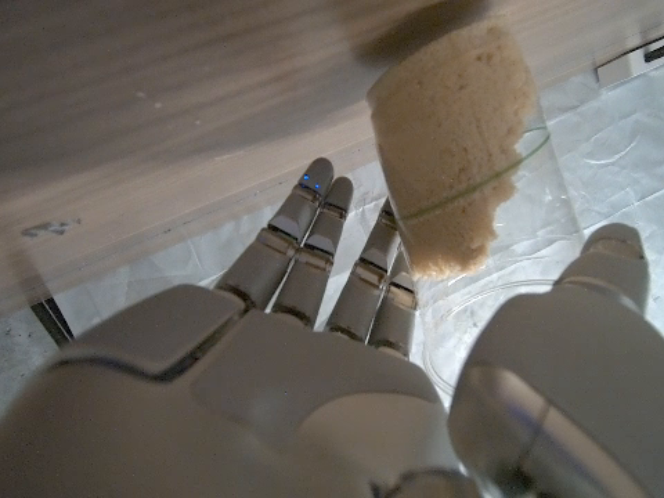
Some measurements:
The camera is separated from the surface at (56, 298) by 644 millimeters.
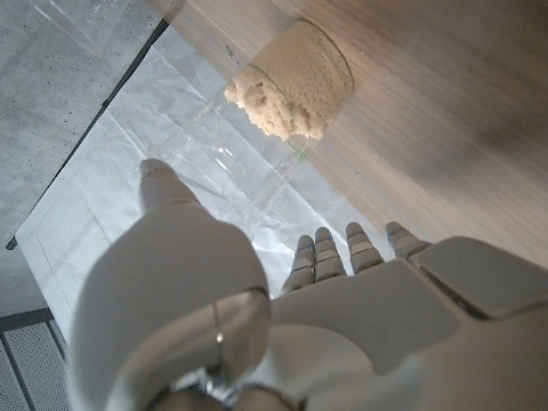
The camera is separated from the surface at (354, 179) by 385 millimeters.
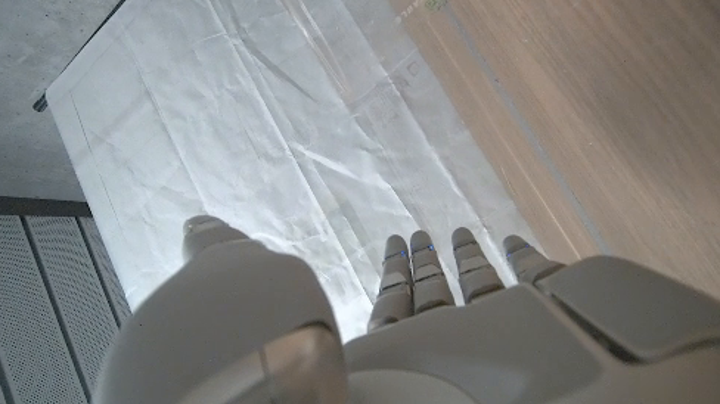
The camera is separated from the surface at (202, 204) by 766 millimeters.
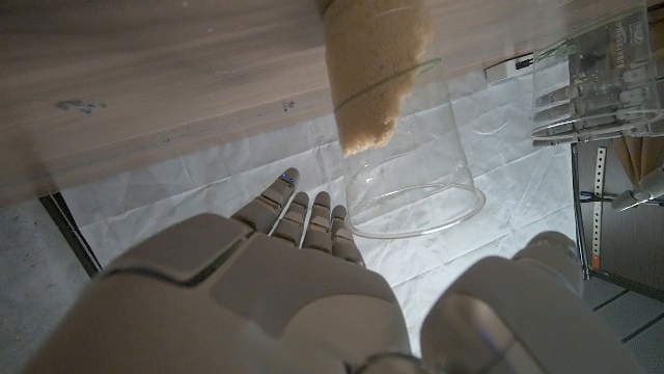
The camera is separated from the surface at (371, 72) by 119 millimeters.
